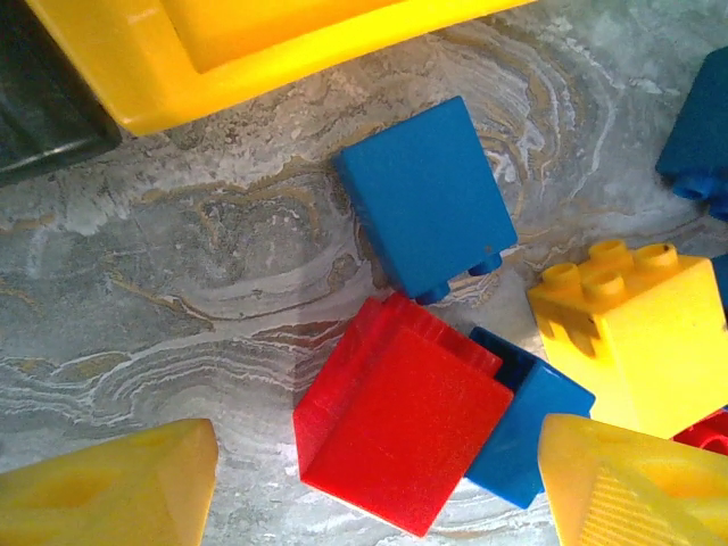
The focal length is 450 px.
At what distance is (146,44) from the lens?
0.064 m

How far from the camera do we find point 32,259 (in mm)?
101

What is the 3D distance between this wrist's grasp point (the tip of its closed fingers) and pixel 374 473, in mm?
8

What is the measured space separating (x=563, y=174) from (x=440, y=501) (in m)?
0.093

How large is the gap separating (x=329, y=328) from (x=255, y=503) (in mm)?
52

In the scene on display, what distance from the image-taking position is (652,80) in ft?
0.426

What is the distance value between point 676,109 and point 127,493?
0.544 feet

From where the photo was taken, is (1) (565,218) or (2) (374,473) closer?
(2) (374,473)

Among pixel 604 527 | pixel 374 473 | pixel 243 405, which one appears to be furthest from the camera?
pixel 243 405

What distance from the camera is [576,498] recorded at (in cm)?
7.8

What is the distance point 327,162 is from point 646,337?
8.8cm

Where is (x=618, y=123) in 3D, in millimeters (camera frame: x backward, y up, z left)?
(-129, 44, -73)

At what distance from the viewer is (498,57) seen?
0.390 feet

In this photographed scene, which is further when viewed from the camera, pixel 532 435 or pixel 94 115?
pixel 532 435

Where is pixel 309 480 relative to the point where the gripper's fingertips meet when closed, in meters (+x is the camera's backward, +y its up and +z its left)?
(-0.001, -0.009, 0.014)

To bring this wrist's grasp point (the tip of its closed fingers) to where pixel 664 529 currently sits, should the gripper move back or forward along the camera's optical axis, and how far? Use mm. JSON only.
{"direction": "back", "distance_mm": 38}

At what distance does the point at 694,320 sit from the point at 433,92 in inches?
3.36

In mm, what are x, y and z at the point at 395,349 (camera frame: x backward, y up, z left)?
(-93, -16, -5)

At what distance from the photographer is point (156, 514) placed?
0.228 feet

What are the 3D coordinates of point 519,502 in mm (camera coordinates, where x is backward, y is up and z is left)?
(-108, -56, -37)

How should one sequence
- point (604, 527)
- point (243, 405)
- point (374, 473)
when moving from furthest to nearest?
point (243, 405) → point (374, 473) → point (604, 527)

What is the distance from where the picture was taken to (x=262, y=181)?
0.361 feet

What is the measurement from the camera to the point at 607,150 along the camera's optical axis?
13.0cm

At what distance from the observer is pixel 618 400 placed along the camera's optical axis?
110 millimetres

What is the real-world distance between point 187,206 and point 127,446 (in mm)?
55

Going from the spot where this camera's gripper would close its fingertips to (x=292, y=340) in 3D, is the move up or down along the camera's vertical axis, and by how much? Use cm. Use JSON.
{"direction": "up", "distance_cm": 1.7}
